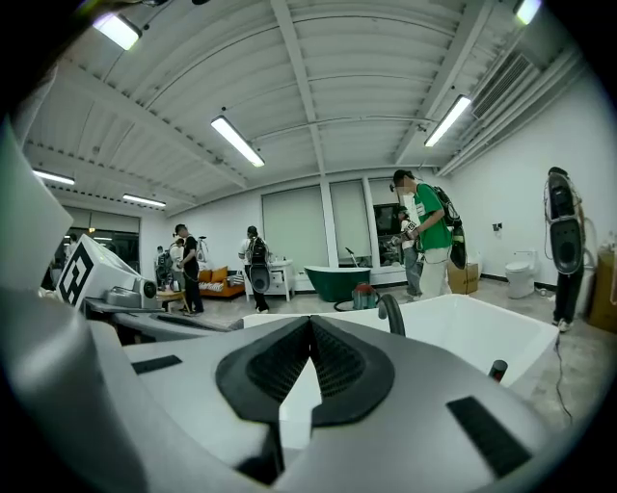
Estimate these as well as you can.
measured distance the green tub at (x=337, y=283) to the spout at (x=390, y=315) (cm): 247
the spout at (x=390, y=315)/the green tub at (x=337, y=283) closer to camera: spout
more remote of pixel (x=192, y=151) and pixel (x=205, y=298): pixel (x=205, y=298)
